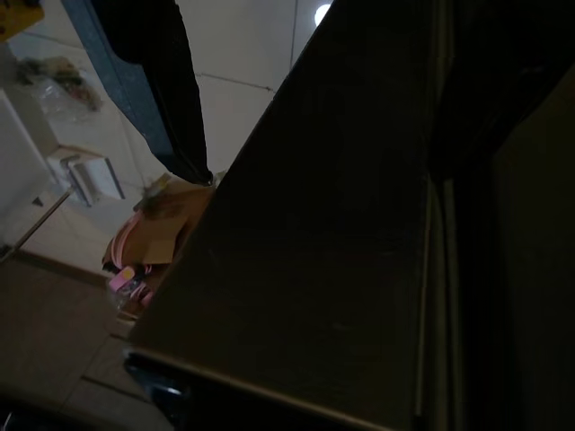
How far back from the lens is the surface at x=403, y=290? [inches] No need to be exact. 3 inches
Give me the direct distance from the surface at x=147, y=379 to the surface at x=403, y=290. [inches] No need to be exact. 2 inches
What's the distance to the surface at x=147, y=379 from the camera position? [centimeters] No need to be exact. 7 centimeters
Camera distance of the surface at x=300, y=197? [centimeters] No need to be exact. 8 centimeters
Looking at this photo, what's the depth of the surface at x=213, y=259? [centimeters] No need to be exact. 8 centimeters
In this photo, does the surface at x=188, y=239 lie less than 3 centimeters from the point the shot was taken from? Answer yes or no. No
